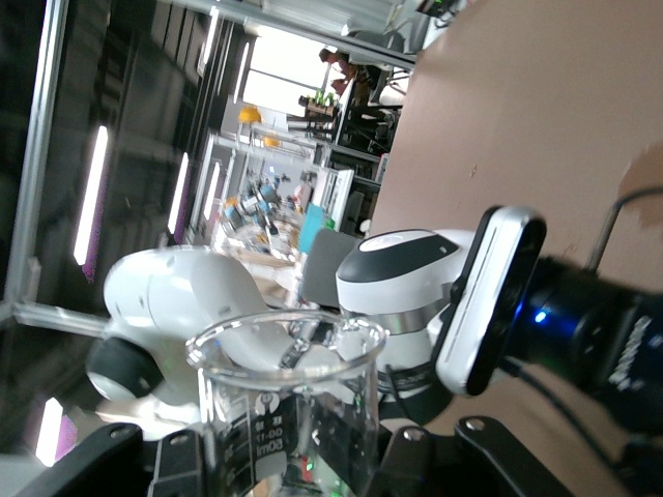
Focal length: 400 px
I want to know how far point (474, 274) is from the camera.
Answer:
about 23.3 centimeters
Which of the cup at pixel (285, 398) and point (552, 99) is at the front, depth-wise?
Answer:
the cup at pixel (285, 398)
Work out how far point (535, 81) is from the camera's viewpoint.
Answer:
about 60.1 centimeters
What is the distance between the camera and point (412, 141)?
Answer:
about 118.2 centimeters
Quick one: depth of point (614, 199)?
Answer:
about 40.2 centimeters
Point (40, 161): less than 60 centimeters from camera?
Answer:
no
